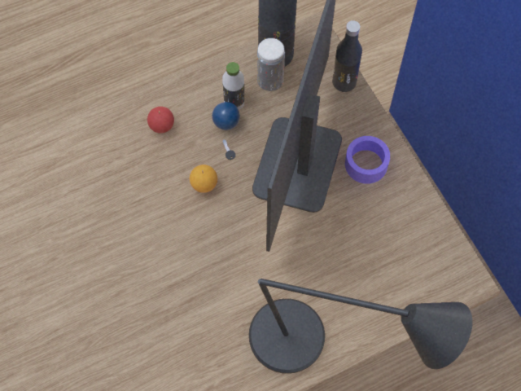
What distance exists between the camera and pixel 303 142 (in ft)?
6.585

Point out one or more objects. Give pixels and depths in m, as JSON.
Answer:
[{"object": "bottle", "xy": [348, 59], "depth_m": 2.129}]

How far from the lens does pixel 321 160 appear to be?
216.7 cm

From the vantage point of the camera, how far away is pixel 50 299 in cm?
203.3

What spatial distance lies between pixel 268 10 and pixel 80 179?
582mm

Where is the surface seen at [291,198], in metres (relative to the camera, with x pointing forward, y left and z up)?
(2.126, -0.072, -0.007)

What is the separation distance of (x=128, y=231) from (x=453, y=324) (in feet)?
2.671

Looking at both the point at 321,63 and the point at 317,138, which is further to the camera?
the point at 317,138

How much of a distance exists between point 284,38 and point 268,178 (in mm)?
331

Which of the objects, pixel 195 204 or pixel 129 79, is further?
pixel 129 79

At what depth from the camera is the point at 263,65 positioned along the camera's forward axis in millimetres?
2156

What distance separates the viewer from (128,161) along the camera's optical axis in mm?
2175

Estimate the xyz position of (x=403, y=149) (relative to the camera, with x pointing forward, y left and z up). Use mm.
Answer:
(2191, -337, 109)

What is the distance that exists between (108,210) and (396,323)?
0.696m

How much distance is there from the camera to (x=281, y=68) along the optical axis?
7.141ft

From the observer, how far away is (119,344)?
199.1 cm

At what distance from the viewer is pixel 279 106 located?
223.9cm

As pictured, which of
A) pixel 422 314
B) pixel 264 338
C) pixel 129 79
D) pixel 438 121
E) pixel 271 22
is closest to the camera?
pixel 422 314
